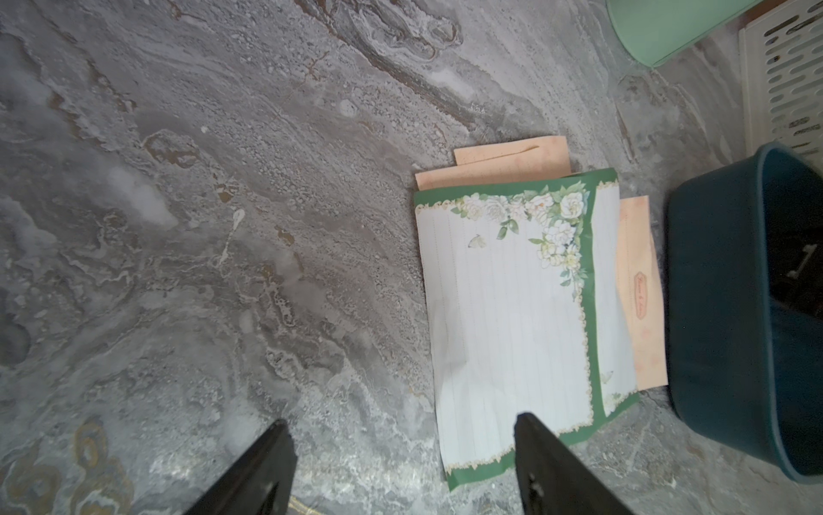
Tell me how far the end effector's fingertips are from the green-bordered sheet near (530, 331). Give it in cm. No need to be exact.

12 centimeters away.

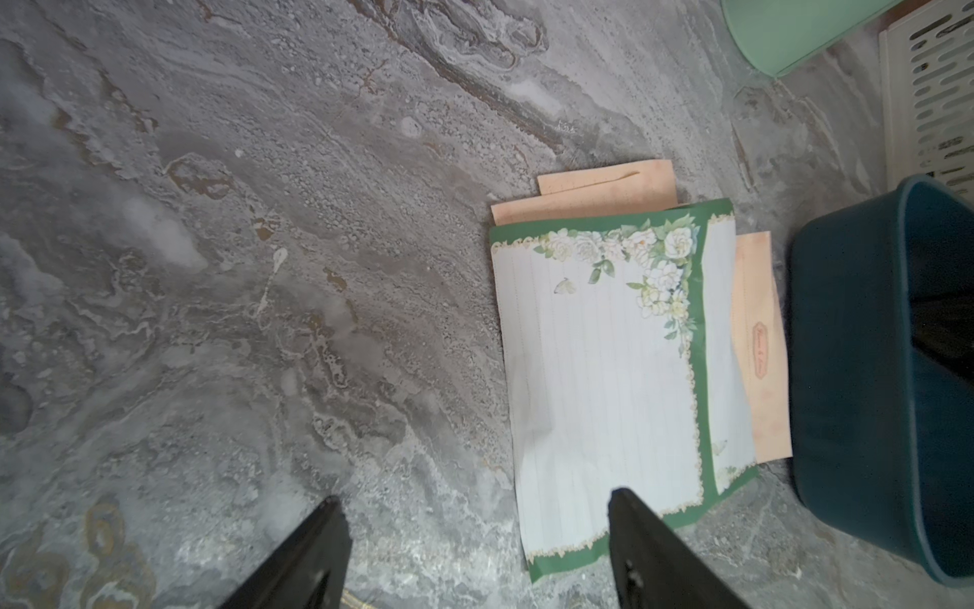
Tell me how far the end effector's fingertips are from the dark teal storage box near (880, 407). Give it in cm. No need to be exact.

27 centimeters away.

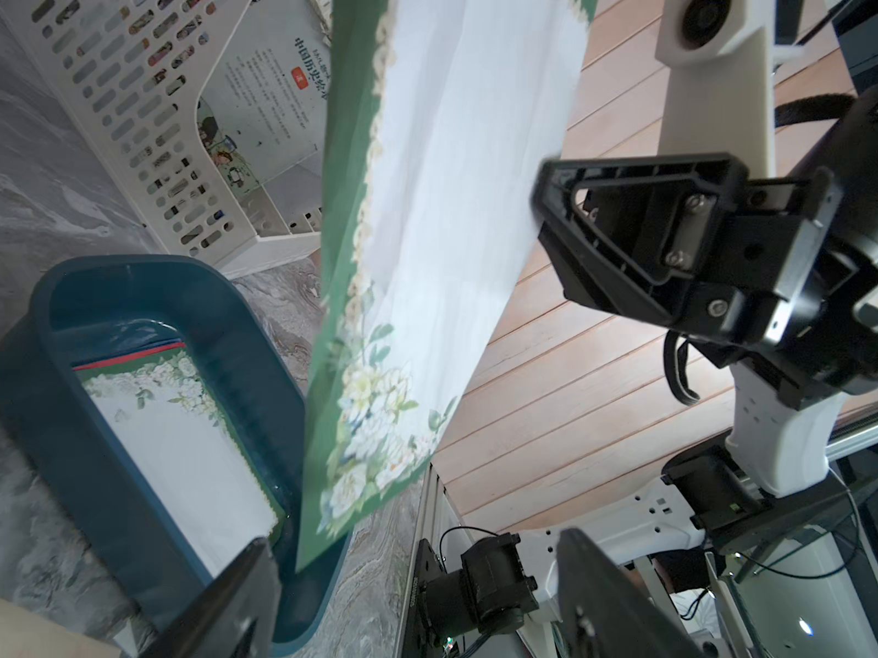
Tell me how far the end effector's fingertips are from the dark teal storage box near (109, 305). Give it in cm. No need to be exact.

27 centimeters away.

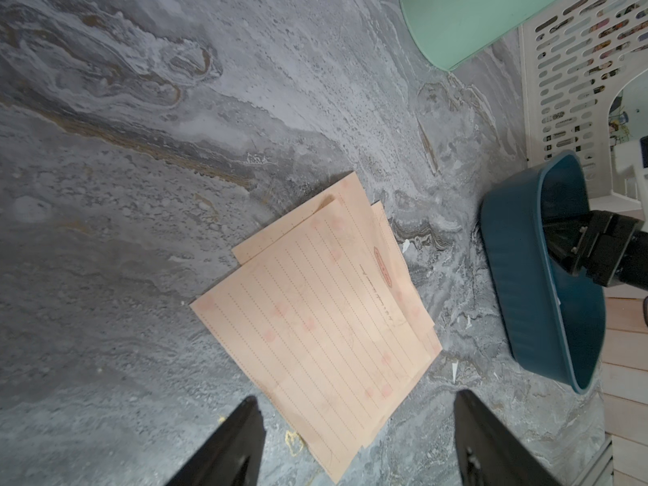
Tell me how far the end effector's fingertips are from the tan lined sheet near (305, 316). Give it in cm. No need to be exact.

9 centimeters away.

